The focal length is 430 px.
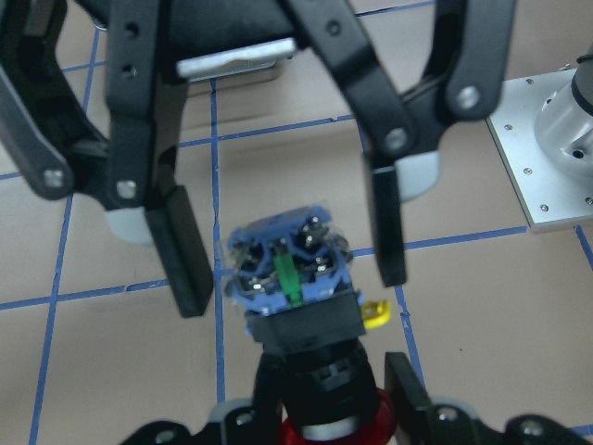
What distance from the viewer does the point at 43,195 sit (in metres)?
0.116

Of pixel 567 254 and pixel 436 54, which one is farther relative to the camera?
pixel 567 254

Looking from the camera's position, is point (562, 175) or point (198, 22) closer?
point (198, 22)

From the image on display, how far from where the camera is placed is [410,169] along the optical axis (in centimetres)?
11.6

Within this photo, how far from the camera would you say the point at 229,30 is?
100mm

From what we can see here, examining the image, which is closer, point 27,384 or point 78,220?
point 27,384

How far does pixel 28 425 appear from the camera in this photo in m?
0.533

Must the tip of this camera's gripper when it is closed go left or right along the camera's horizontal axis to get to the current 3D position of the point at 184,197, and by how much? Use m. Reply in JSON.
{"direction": "left", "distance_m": 0.047}

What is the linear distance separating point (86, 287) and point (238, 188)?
0.260 meters

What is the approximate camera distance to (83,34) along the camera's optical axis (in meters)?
0.875

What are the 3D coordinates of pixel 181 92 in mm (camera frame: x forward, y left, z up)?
(114, 32, 34)

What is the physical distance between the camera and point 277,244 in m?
0.114

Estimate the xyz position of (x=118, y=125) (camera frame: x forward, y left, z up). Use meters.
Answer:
(0.107, 0.046, 0.024)

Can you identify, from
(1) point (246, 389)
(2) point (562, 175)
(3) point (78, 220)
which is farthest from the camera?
(3) point (78, 220)

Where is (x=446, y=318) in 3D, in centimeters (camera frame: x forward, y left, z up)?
(53.8, -18.3, -12.1)

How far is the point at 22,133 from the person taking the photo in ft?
0.353

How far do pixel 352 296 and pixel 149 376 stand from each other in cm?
50.7

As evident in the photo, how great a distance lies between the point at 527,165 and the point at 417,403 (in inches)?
23.09

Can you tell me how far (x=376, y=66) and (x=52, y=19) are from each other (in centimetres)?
8.5

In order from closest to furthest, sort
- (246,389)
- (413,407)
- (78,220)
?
(413,407) → (246,389) → (78,220)

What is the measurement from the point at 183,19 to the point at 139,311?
55.1 cm

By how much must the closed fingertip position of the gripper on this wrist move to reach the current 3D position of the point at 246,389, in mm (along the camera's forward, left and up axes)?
(364, 77, -147)

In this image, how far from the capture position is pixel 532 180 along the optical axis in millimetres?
600

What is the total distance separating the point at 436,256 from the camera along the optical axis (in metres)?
0.576

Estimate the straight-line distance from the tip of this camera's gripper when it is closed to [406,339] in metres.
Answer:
0.399

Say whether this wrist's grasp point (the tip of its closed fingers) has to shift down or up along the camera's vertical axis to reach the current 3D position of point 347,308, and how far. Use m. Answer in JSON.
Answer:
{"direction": "up", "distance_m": 0.035}

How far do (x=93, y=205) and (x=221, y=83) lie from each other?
303 mm
